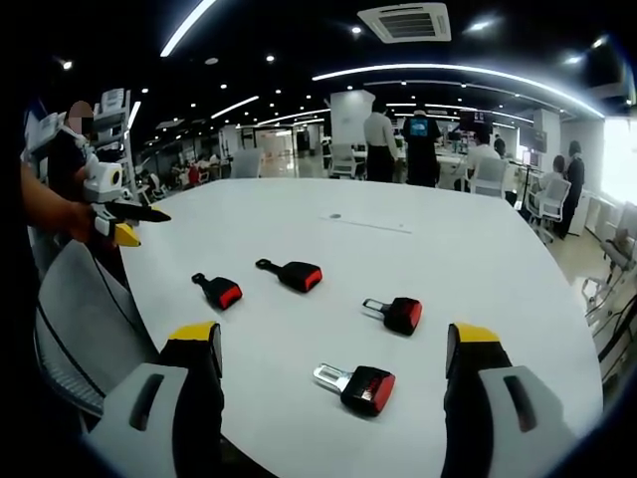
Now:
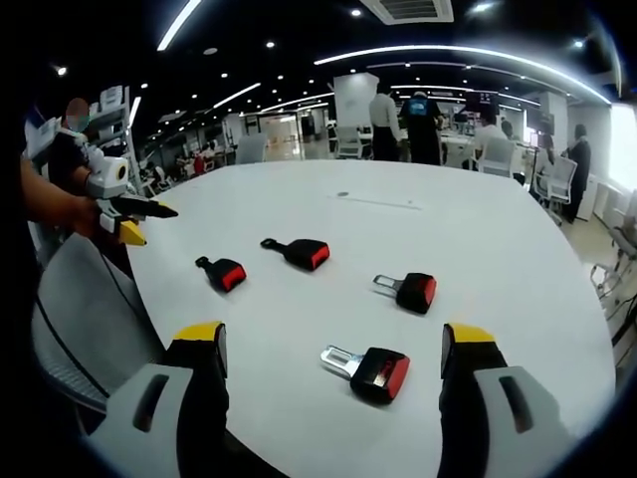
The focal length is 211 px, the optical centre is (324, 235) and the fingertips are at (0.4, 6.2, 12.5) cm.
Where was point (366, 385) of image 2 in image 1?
[355, 399]
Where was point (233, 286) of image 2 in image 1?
[229, 304]
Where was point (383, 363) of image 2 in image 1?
[370, 380]
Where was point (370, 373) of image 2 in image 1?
[359, 389]
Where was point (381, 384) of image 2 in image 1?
[369, 399]
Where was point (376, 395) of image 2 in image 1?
[364, 408]
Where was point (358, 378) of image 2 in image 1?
[348, 393]
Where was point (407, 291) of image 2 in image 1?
[394, 314]
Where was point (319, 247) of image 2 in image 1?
[313, 270]
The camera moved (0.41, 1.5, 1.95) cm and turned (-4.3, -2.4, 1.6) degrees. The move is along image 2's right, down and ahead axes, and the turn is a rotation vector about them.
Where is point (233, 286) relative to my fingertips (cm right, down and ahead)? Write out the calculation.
Match in image 1: (229, 304)
Lens distortion: too large to triangulate
Depth ≈ 32.4 cm
Right of the camera ≈ -15.3 cm
Down from the camera ≈ 8.5 cm
From the fingertips = (right, down, depth) - fingertips = (-15.3, 8.5, 32.4) - (0.4, 6.2, 12.5) = (-15.7, 2.3, 19.9) cm
Between the fingers? no
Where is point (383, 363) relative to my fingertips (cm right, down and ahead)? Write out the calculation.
Match in image 1: (370, 380)
Lens distortion: too large to triangulate
Depth ≈ 16.5 cm
Right of the camera ≈ 5.5 cm
Down from the camera ≈ 12.0 cm
From the fingertips = (right, down, depth) - fingertips = (5.5, 12.0, 16.5) - (0.4, 6.2, 12.5) = (5.1, 5.8, 4.0) cm
Between the fingers? no
